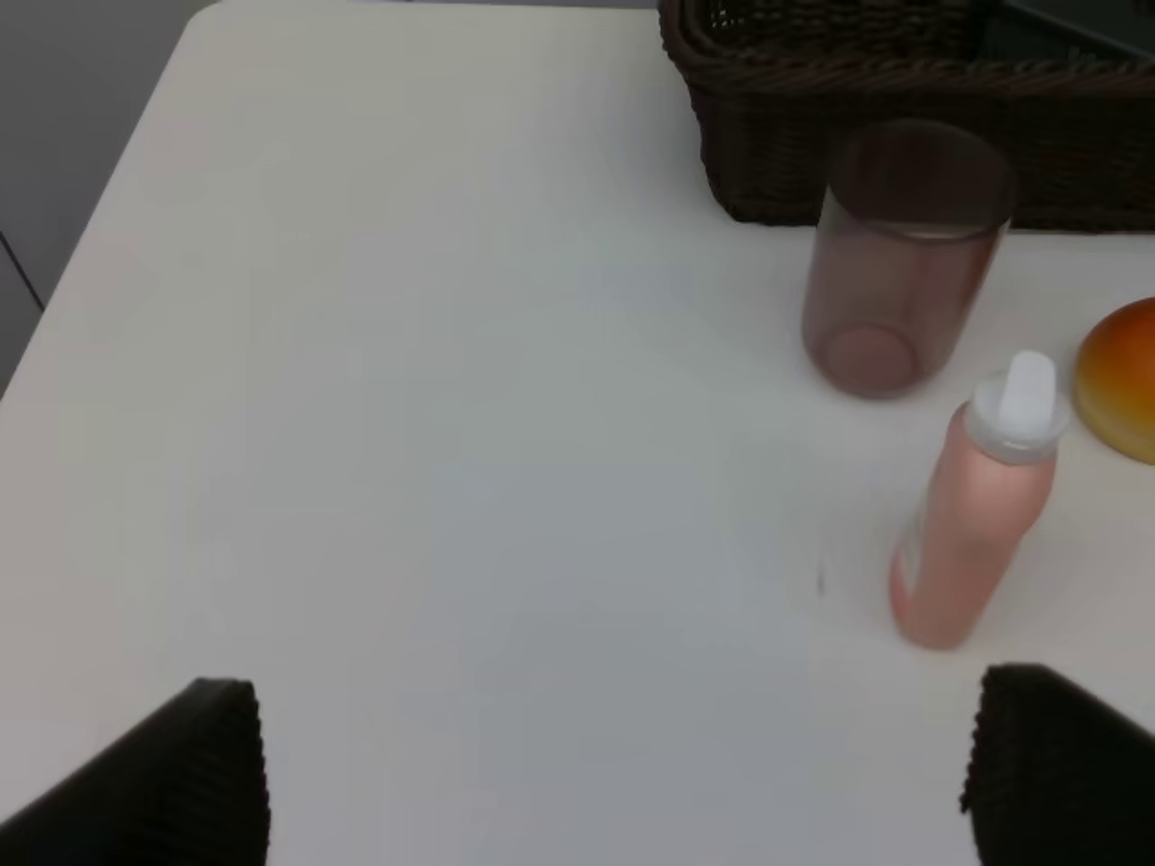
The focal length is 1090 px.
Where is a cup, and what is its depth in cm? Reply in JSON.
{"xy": [921, 193], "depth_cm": 40.0}
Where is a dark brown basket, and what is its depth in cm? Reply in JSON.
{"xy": [784, 76], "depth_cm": 45.1}
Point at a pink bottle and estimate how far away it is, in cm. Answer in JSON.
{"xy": [988, 491], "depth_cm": 33.1}
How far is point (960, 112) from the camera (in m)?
0.46
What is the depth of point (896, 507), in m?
0.44
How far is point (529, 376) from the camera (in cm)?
48.0
